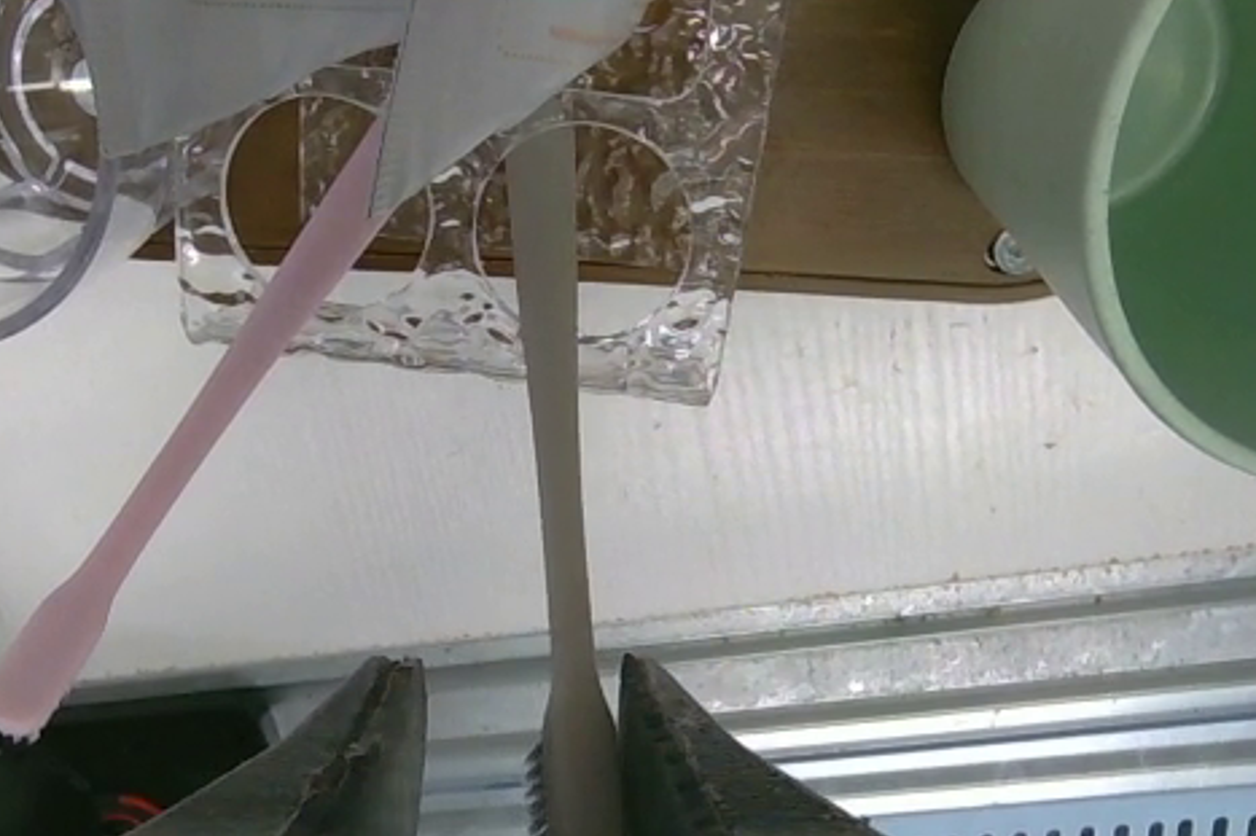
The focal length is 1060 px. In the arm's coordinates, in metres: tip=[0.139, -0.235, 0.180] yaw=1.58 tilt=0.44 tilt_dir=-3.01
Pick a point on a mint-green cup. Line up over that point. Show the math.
Mint-green cup: at (1165, 81)
Going straight down, the gripper lands at: (560, 363)
Gap right in the picture: about 0.135 m
Gap up in the picture: about 0.075 m
Picture right, in the arm's axes = (cos(yaw), sin(yaw)) = (cos(1.58), sin(1.58)) = (-0.009, 1.000)
Picture up, in the arm's axes = (-sin(yaw), cos(yaw)) = (-1.000, -0.009)
Move = gap right * picture right + gap up * picture up = 0.135 * (-0.009, 1.000) + 0.075 * (-1.000, -0.009) = (-0.076, 0.134) m
New position = tip + move = (0.139, -0.235) + (-0.076, 0.134) = (0.063, -0.101) m
Distance to move = sqrt((-0.076)^2 + 0.134^2) = 0.154 m
Lined up already (within 0.02 m)? 0.154 >= 0.02, so no
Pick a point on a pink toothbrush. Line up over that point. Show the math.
Pink toothbrush: at (52, 646)
Going straight down, the gripper lands at: (560, 363)
Gap right in the picture: about -0.069 m
Gap up in the picture: about 0.001 m
Picture right, in the arm's axes = (cos(yaw), sin(yaw)) = (cos(1.58), sin(1.58)) = (-0.009, 1.000)
Picture up, in the arm's axes = (-sin(yaw), cos(yaw)) = (-1.000, -0.009)
Move = gap right * picture right + gap up * picture up = -0.069 * (-0.009, 1.000) + 0.001 * (-1.000, -0.009) = (0.000, -0.069) m
New position = tip + move = (0.139, -0.235) + (0.000, -0.069) = (0.139, -0.304) m
Distance to move = sqrt(0.000^2 + (-0.069)^2) = 0.069 m
Lined up already (within 0.02 m)? 0.069 >= 0.02, so no
